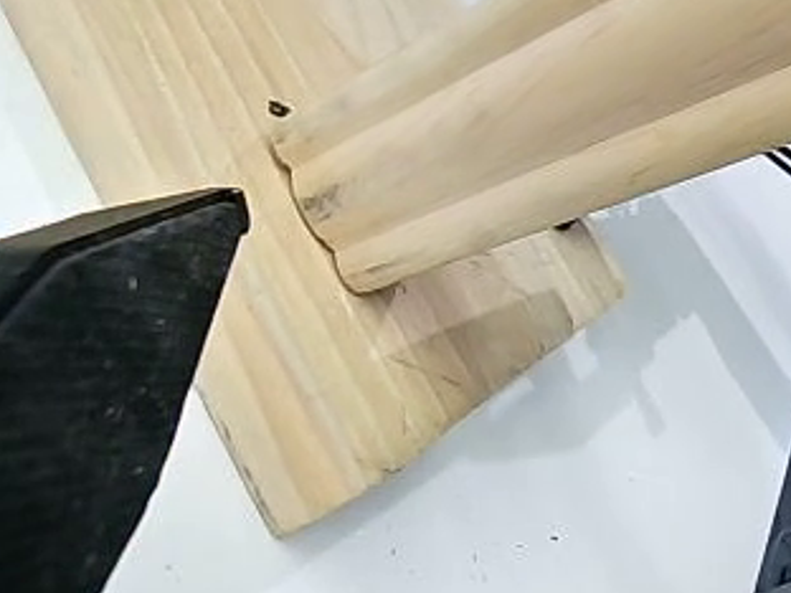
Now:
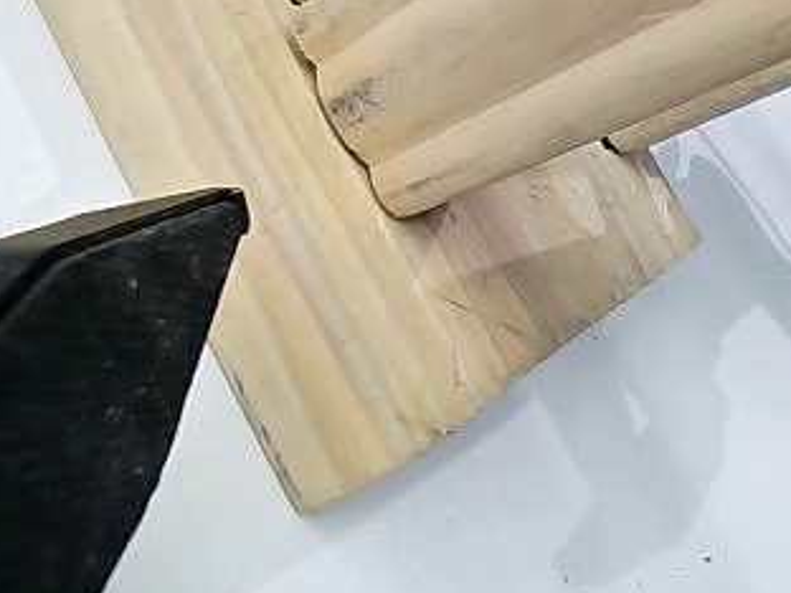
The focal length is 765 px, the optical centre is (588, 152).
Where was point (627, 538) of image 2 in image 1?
[478, 500]
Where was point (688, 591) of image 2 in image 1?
[539, 551]
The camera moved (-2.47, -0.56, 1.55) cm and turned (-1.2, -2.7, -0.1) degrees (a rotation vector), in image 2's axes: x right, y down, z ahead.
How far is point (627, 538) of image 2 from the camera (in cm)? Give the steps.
Same point in image 1: (478, 500)
Lens distortion: small
Corrected for the turn = (478, 500) rotated by (1.2, 2.7, 0.1) degrees = (515, 479)
Parallax in x = 515 − 627 = -112 px
Pixels from centre = 515 − 588 = -73 px
Depth = (focal length × move right − pixels from centre × move ahead) ÷ parallax = (765 × (-2.47) − (-73) × 1.55) ÷ (-112) = (-1889.55 − (-113.15)) ÷ (-112) = -1776.4 ÷ (-112) = 15.9 cm
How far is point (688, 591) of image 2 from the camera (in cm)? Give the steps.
Same point in image 1: (539, 551)
Lens distortion: small
Corrected for the turn = (539, 551) rotated by (1.2, 2.7, 0.1) degrees = (575, 530)
Parallax in x = 575 − 688 = -113 px
Pixels from centre = 575 − 588 = -13 px
Depth = (focal length × move right − pixels from centre × move ahead) ÷ parallax = (765 × (-2.47) − (-13) × 1.55) ÷ (-113) = (-1889.55 − (-20.15)) ÷ (-113) = -1869.4 ÷ (-113) = 16.5 cm
